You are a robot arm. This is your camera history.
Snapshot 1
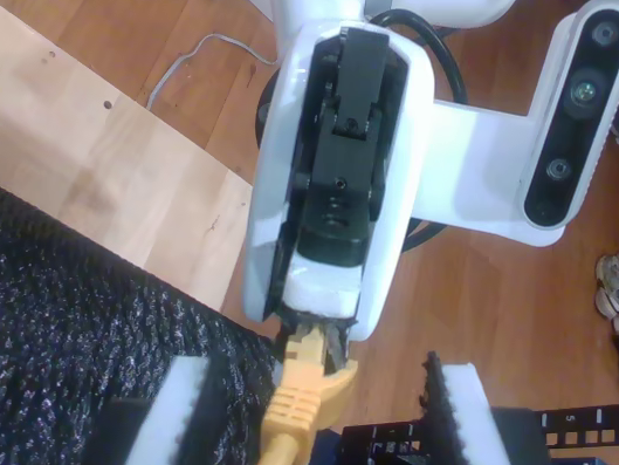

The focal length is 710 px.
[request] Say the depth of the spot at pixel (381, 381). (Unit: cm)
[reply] About 202 cm
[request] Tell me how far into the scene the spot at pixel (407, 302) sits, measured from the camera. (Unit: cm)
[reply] About 217 cm
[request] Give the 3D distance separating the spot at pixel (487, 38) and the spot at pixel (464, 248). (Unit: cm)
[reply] About 98 cm
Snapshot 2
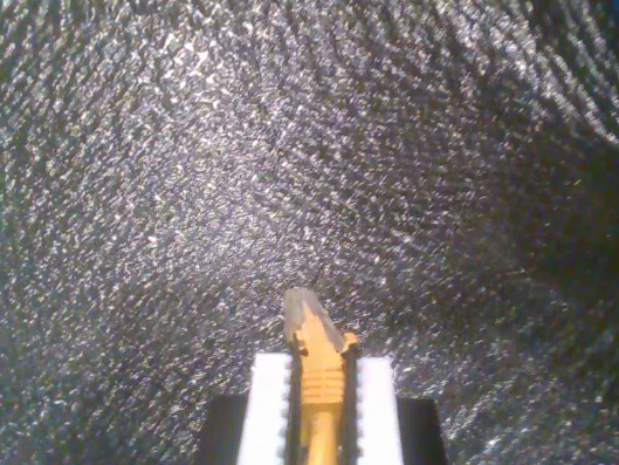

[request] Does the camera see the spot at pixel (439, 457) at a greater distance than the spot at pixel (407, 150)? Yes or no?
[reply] No
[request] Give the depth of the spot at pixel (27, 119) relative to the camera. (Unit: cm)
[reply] About 34 cm
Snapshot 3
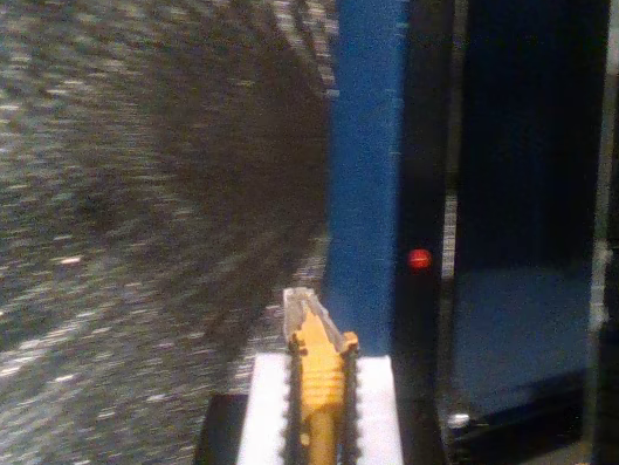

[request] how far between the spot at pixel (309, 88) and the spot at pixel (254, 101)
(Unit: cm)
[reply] About 3 cm
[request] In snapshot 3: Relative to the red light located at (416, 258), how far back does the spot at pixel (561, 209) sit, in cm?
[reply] About 7 cm
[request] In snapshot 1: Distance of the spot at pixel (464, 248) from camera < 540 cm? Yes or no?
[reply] Yes
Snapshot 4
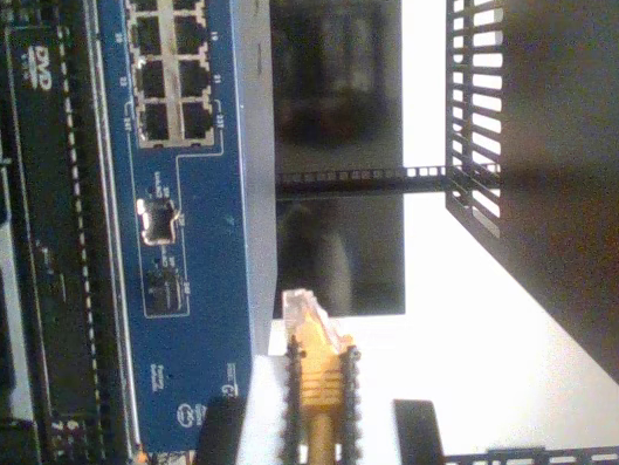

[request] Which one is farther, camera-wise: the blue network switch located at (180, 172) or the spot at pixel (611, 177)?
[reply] The spot at pixel (611, 177)
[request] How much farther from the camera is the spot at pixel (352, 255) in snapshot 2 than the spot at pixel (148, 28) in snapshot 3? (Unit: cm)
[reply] 7 cm
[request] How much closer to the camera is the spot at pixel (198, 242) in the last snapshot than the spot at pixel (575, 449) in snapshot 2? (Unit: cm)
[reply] 8 cm
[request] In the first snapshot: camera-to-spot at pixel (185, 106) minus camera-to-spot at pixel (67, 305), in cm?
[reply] About 134 cm
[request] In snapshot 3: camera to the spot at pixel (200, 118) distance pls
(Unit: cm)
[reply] About 30 cm
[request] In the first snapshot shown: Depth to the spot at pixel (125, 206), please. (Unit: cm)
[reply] About 67 cm
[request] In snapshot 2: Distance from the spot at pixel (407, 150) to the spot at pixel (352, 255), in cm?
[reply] About 6 cm
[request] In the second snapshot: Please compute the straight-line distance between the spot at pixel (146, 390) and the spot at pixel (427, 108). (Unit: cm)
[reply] About 20 cm
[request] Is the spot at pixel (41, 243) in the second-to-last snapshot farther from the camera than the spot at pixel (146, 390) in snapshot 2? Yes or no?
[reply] No
